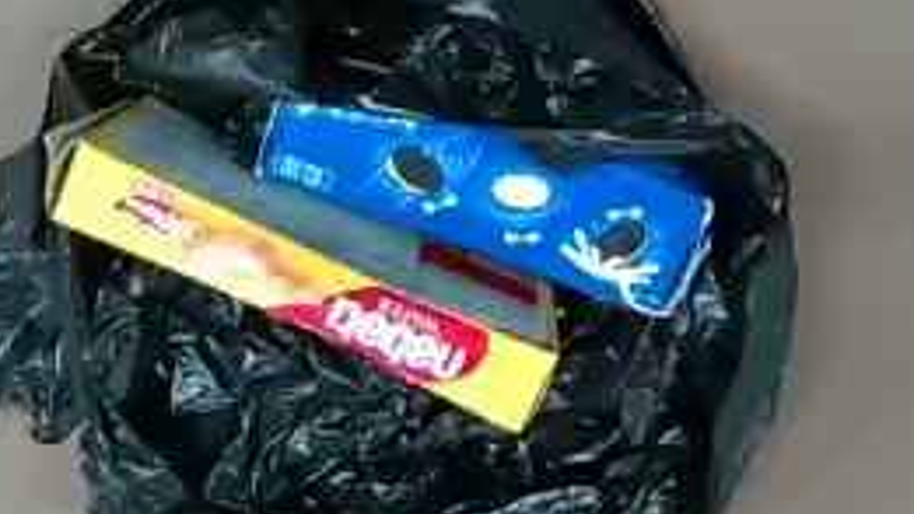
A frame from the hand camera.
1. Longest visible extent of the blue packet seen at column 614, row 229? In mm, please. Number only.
176
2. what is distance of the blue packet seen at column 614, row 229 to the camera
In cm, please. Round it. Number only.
54
